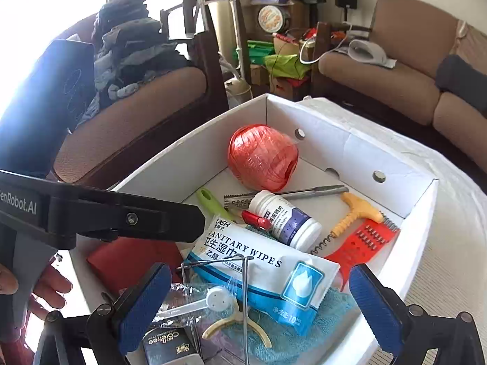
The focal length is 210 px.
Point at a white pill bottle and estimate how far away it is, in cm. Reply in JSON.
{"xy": [294, 227], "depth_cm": 24.7}
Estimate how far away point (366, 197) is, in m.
0.317
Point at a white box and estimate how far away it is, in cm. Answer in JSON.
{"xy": [188, 154], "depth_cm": 28.5}
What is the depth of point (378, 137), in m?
0.412
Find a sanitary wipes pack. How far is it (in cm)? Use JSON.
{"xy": [290, 282], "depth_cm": 20.6}
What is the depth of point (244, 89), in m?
1.091
